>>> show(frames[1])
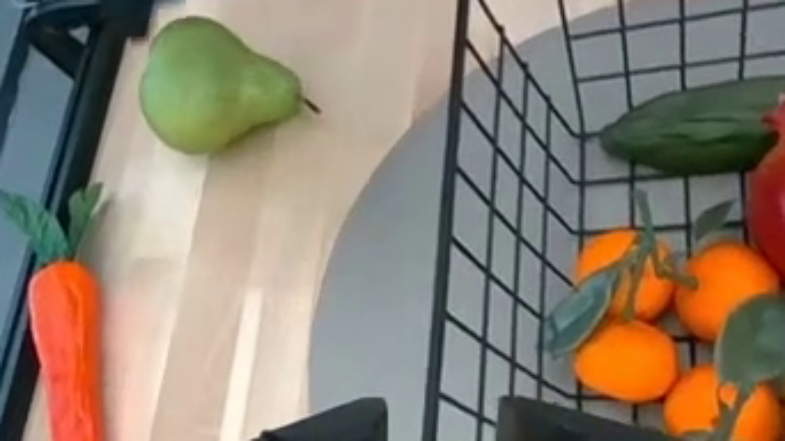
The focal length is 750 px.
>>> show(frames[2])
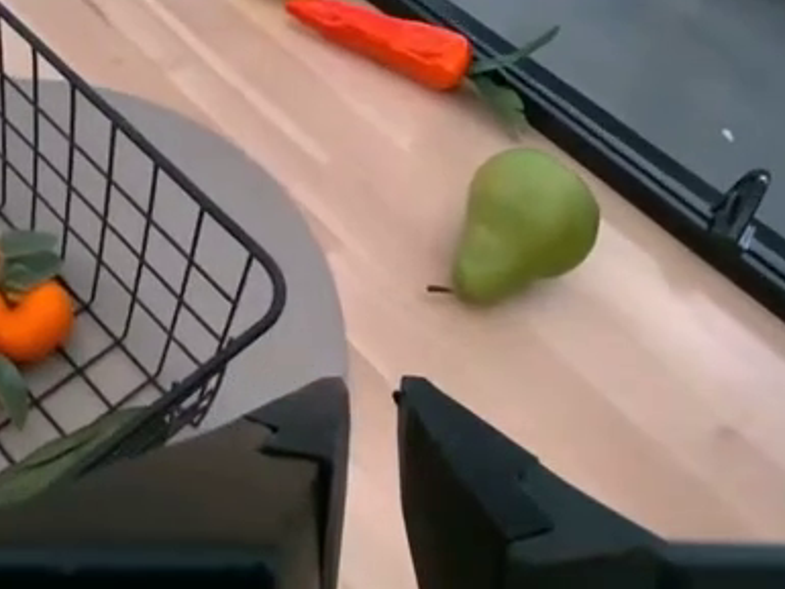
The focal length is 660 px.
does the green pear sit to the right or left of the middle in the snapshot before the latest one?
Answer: left
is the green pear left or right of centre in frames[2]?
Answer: right
